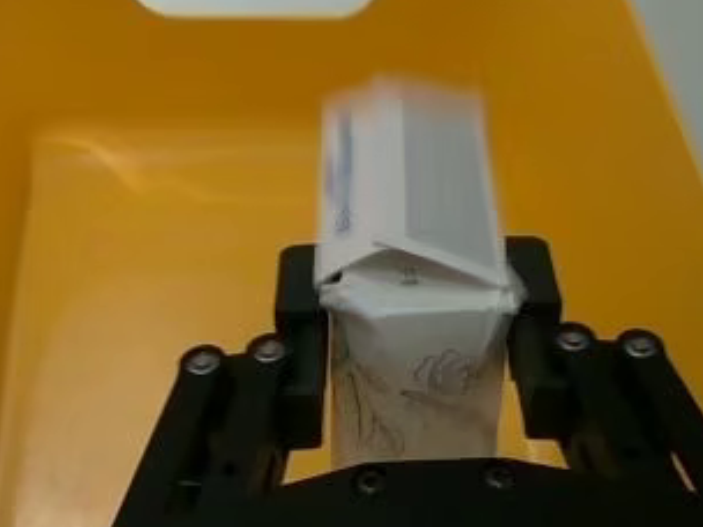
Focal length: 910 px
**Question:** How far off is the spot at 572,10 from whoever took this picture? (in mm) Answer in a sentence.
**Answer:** In this image, the depth of the spot at 572,10 is roughly 267mm.

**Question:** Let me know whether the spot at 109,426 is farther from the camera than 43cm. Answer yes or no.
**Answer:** no

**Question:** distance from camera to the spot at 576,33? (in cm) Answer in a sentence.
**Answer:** Measured from the camera, the spot at 576,33 is 27cm away.

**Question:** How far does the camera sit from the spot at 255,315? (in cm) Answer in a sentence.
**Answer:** The spot at 255,315 has a depth from the camera of 30cm.

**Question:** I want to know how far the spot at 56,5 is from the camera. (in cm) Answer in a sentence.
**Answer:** From the lens, the spot at 56,5 is about 28cm away.

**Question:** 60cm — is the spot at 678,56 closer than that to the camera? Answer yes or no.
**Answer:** yes

